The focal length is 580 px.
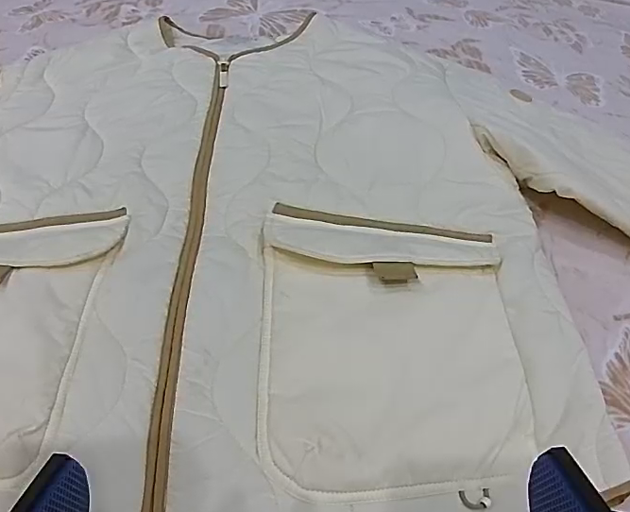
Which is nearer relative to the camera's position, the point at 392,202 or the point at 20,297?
the point at 20,297

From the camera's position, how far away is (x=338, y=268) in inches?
15.03

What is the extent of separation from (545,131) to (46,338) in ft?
1.554

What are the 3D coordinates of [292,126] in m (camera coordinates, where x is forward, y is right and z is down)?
(0.503, -0.019, -0.113)

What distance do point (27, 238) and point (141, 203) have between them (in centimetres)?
9.0

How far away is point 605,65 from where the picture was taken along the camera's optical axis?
0.720 m

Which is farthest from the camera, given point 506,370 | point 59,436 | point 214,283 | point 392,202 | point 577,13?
point 577,13

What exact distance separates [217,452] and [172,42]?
1.639 ft

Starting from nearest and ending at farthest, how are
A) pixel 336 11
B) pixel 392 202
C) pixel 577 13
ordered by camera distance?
pixel 392 202, pixel 336 11, pixel 577 13

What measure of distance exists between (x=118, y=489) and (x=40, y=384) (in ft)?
0.273

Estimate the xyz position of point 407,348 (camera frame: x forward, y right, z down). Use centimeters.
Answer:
(34.0, 5.4, 5.4)

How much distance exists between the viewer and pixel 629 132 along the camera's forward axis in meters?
0.599

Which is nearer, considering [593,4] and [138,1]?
[138,1]

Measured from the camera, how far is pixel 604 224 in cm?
47.4

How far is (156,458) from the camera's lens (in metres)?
0.283

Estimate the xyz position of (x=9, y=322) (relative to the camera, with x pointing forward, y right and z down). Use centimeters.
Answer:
(33.4, -19.3, 3.9)

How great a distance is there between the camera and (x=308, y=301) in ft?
1.190

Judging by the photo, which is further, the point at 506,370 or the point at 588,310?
the point at 588,310

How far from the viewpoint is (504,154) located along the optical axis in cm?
47.8

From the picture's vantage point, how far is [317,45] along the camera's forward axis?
0.603m

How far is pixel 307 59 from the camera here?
583 mm

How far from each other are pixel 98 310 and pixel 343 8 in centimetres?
57.0

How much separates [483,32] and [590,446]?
0.601m
